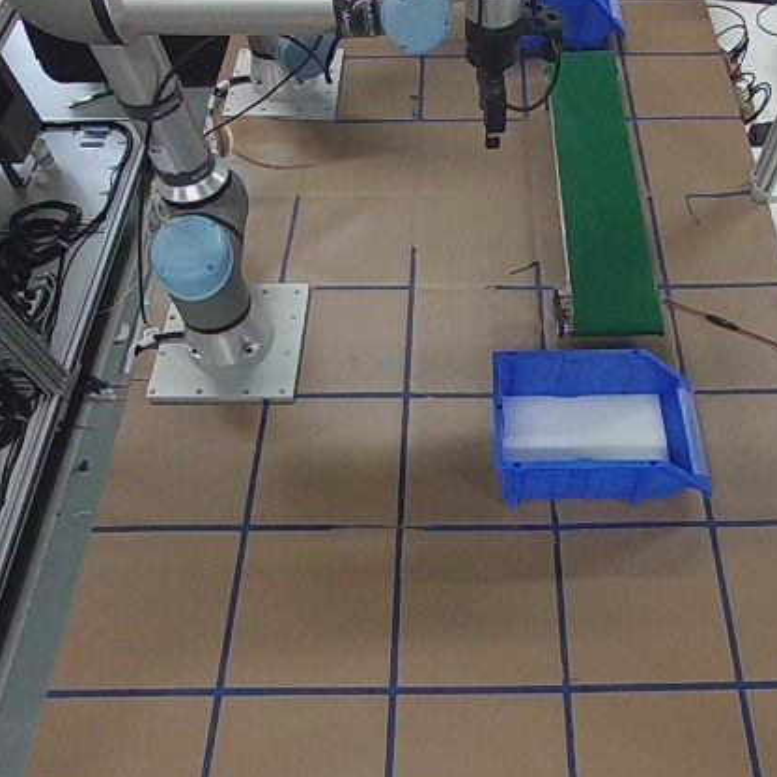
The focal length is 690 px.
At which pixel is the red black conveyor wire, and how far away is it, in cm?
(716, 320), 125.5 cm
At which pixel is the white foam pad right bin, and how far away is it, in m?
(533, 426), 1.112 m
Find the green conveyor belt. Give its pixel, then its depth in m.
(611, 282), 1.213 m
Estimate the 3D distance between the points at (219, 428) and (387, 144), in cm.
74.6
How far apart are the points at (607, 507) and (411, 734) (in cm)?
43.8
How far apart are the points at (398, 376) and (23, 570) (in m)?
1.361
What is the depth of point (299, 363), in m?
1.207
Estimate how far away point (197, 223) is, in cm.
104.7
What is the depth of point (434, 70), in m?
1.632
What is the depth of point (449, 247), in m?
1.346
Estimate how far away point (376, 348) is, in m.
1.230
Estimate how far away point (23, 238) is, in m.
2.230
